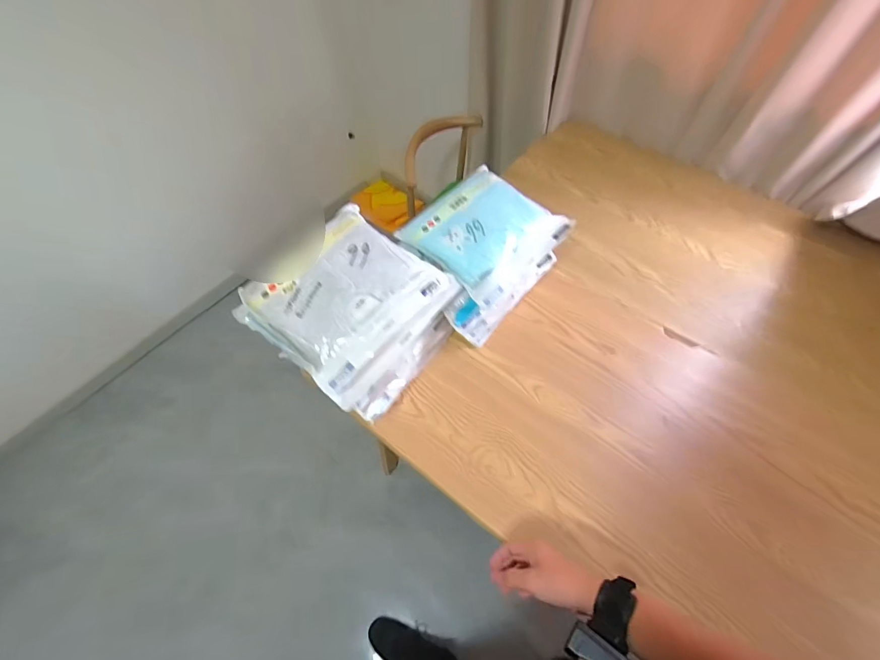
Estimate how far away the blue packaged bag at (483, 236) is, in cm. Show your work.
Endpoints: (448, 190), (538, 262)
Real span: about 24.0 cm
Apparent span = sqrt((538 - 448)^2 + (262 - 190)^2) = 115 px
Focal length: about 400 px
Distance = focal length * real span / apparent span = 400 * 24.0 / 115 = 83.5 cm
